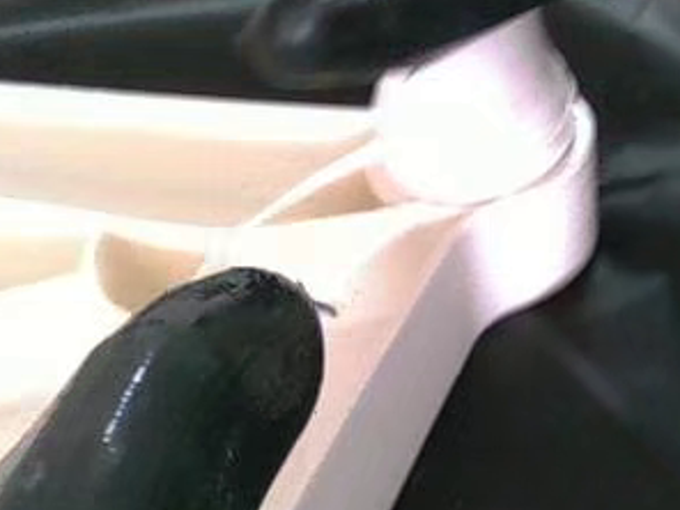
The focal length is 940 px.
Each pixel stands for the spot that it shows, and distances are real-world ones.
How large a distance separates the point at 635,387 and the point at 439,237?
2.39 inches

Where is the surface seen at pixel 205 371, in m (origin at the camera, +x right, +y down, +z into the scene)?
(-0.011, 0.009, 0.078)

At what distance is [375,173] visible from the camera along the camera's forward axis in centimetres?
22.4

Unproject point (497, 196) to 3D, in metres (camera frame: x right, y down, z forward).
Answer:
(0.037, -0.014, 0.218)

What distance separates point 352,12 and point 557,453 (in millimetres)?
115

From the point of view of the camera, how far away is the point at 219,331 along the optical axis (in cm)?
8.3

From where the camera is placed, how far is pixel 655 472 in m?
0.199

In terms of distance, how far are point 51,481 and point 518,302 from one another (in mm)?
191

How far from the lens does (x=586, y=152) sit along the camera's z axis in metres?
0.226

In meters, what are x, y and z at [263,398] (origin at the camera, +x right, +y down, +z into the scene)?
(-0.007, 0.013, 0.085)

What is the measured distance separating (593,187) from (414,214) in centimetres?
5.1

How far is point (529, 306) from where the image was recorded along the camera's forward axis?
0.819 feet

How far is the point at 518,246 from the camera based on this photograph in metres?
0.230

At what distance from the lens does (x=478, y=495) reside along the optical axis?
0.685 feet

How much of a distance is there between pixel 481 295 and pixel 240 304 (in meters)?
0.152

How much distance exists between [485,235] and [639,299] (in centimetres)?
5.0

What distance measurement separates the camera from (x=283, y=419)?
89 mm

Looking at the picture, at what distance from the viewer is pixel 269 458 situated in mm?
86
